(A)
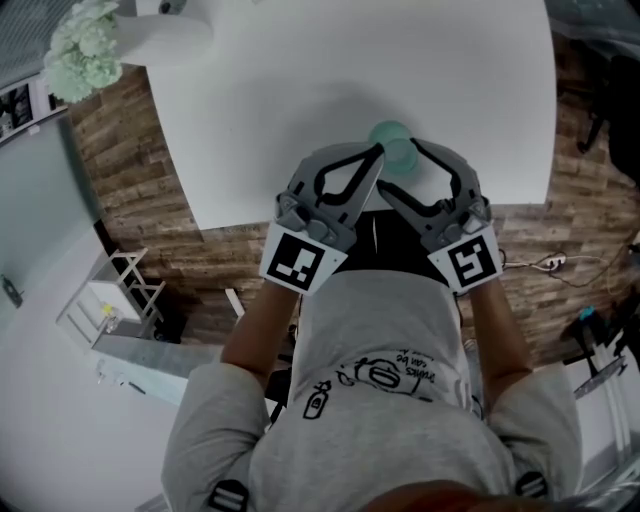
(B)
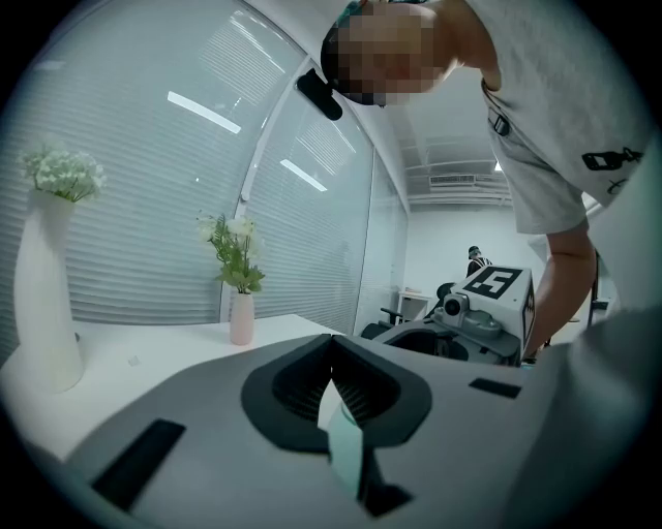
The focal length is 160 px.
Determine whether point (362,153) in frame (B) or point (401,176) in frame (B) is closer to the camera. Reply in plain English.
Weighing point (362,153) in frame (B) against point (401,176) in frame (B) for camera distance, the nearer is point (362,153) in frame (B).
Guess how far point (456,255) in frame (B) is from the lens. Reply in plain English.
Looking through the camera, point (456,255) in frame (B) is about 2.81 m away.
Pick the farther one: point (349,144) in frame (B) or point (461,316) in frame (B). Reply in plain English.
Of the pair point (349,144) in frame (B) and point (461,316) in frame (B), the one farther out is point (349,144) in frame (B).
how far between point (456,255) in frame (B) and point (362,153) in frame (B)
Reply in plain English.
Point (456,255) in frame (B) and point (362,153) in frame (B) are 2.99 m apart.
